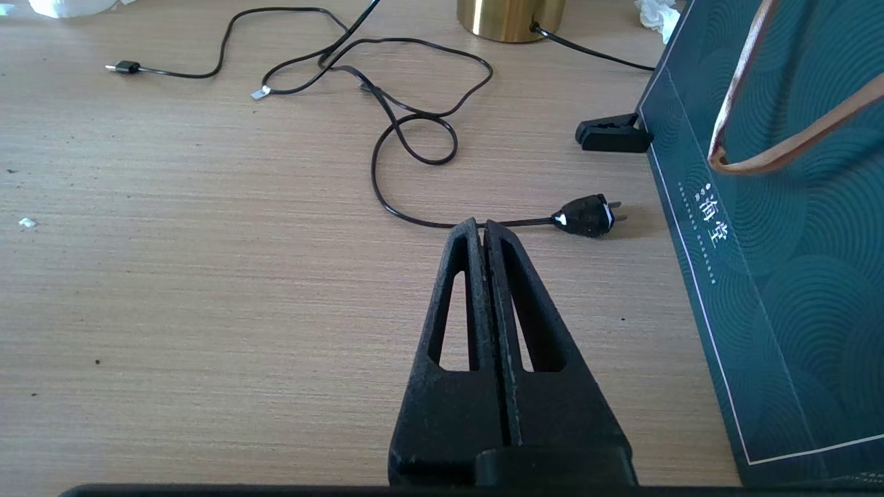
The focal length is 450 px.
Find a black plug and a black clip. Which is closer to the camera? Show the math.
Black plug: pixel (584, 218), depth ~ 36.7 cm
Black clip: pixel (606, 135), depth ~ 42.3 cm
Depths: 36.7 < 42.3
Answer: black plug
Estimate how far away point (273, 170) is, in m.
0.39
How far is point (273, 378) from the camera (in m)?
0.29
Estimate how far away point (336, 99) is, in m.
0.45
